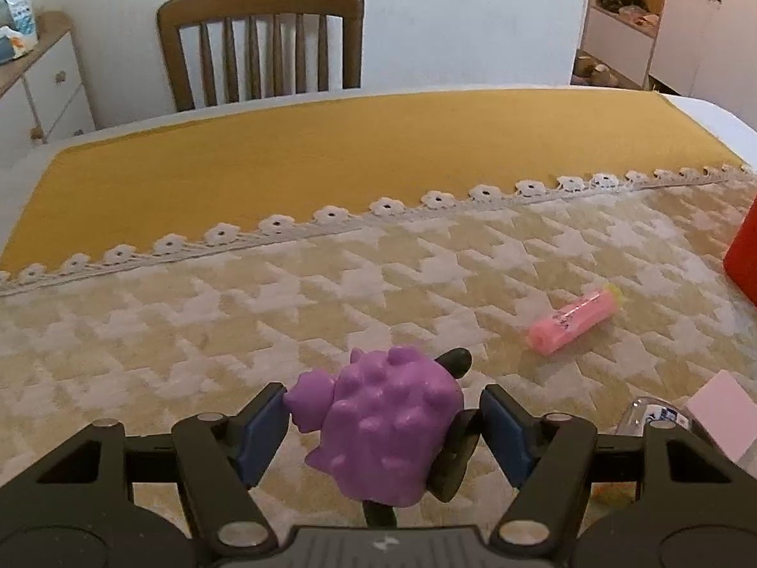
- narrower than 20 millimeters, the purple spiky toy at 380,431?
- No.
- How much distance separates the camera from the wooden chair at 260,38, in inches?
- 35.8 inches.
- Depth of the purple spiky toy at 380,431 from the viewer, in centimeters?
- 12.3 centimeters.
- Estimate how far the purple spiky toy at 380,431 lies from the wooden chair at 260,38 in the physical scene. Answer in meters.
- 0.998 meters.
